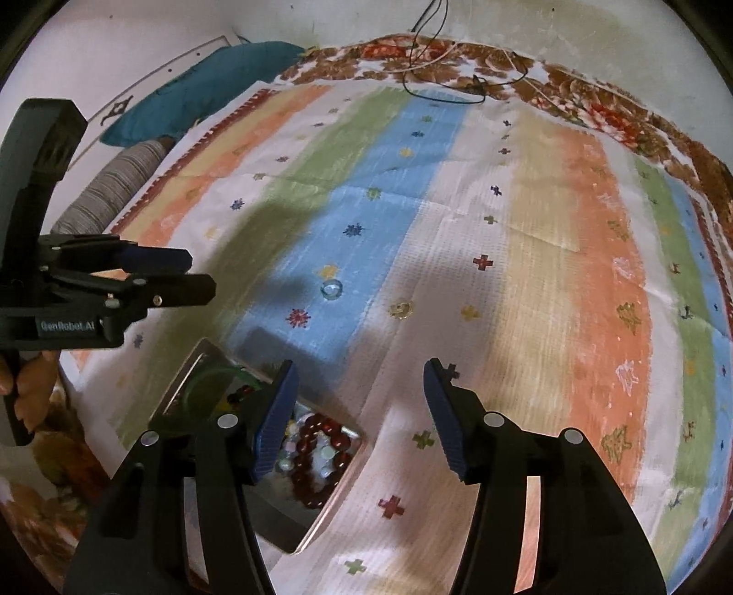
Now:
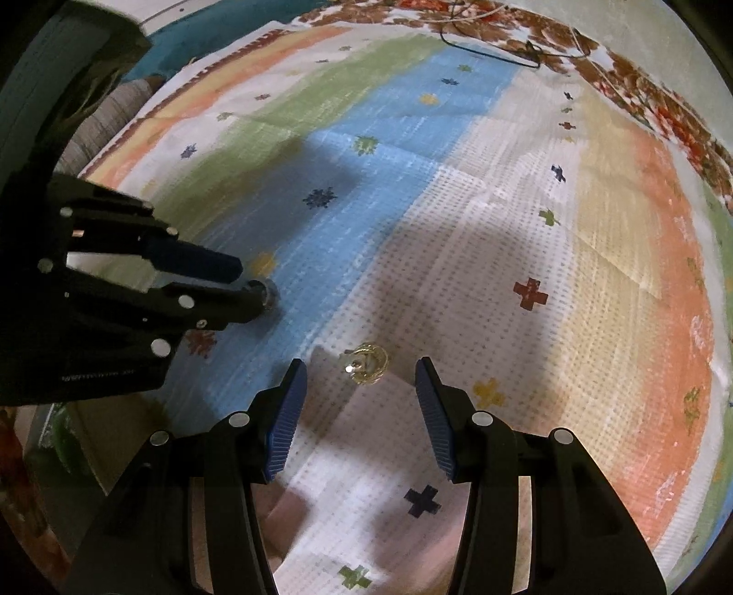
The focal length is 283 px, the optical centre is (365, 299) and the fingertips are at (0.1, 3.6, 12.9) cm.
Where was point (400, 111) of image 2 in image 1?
[389, 165]
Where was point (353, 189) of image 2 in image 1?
[372, 223]
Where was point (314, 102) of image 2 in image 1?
[326, 163]
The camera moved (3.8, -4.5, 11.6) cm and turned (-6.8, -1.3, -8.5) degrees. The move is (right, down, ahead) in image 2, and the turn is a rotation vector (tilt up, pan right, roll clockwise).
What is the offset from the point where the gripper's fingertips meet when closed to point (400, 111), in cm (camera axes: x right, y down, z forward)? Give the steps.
Match in image 1: (389, 165)
Lens distortion: large, but it has little effect on this depth
With the camera's turn undone = (389, 165) rotated by (6.8, 1.3, 8.5) degrees = (421, 127)
Disparity in x = 421 − 400 = 21 px
Pixels from centre = 421 − 365 = 56 px
Depth = (focal length × move right − pixels from centre × move ahead) ÷ disparity = (283 × 3.8 − 56 × 11.6) ÷ 21 = (1075.4 − 649.6) ÷ 21 = 425.8 ÷ 21 = 20.3 cm
Right of the camera ≈ 3.0 cm
Down from the camera ≈ -16.1 cm
Offset = (right, down, depth) − fingertips = (3.0, -16.1, 20.3) − (0.1, 3.6, 12.9) = (2.9, -19.7, 7.4) cm
Would closing now pinch that exact spot? no
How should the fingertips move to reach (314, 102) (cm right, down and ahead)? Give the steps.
Match in image 1: (326, 163)
Lens distortion: too large to triangulate
Depth ≈ 23.6 cm
Right of the camera ≈ -5.3 cm
Down from the camera ≈ -20.3 cm
Offset = (right, down, depth) − fingertips = (-5.3, -20.3, 23.6) − (0.1, 3.6, 12.9) = (-5.4, -23.9, 10.7) cm
Would closing now pinch that exact spot? no
